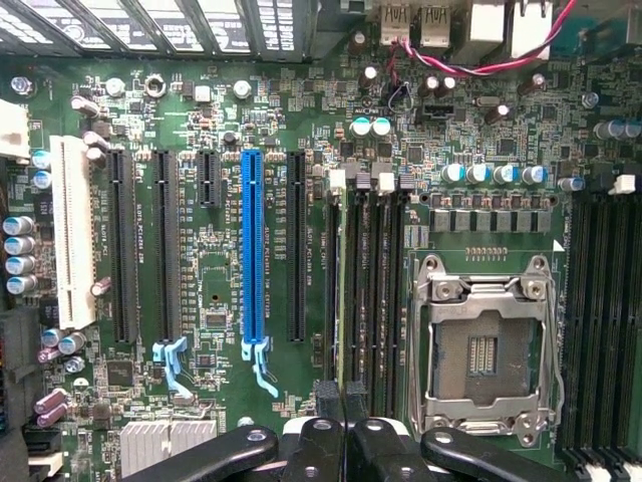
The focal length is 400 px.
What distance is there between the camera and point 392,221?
193 mm

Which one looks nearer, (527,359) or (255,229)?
(255,229)

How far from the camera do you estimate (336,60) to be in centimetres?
18.8

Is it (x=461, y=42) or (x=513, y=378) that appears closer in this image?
(x=461, y=42)

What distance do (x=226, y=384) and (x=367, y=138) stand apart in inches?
5.56

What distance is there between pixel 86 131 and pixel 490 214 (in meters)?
0.197

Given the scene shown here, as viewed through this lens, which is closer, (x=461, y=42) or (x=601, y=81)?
(x=461, y=42)

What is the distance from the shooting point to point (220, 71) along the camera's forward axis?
0.608ft

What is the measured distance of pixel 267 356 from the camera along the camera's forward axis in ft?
0.652

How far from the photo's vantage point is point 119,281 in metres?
0.185

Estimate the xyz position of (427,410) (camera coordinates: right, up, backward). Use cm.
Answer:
(5.5, -8.4, -20.1)

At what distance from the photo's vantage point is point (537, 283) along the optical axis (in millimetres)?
198

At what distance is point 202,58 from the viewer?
0.183 metres

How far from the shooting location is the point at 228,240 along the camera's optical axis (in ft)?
0.632

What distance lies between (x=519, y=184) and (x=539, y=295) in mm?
57

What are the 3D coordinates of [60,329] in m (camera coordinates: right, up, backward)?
(-0.124, -0.040, -0.187)

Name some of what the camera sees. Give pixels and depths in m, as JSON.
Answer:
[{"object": "empty processor socket", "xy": [485, 351], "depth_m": 0.203}]

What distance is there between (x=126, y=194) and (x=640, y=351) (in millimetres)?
274
